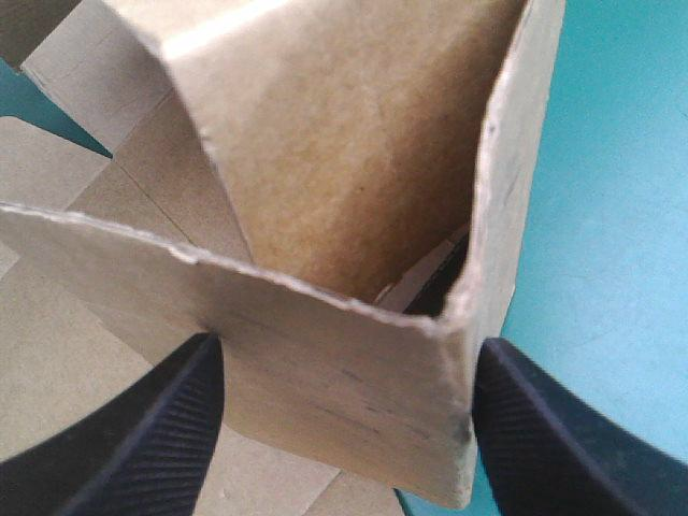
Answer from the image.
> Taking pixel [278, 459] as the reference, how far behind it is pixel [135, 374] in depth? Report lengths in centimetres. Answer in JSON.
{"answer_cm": 4.1}
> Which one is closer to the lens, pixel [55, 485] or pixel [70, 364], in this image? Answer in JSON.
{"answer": "pixel [55, 485]"}
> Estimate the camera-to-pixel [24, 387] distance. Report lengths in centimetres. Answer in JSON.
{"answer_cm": 33.0}
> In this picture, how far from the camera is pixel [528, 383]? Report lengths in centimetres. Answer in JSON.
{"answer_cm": 9.6}
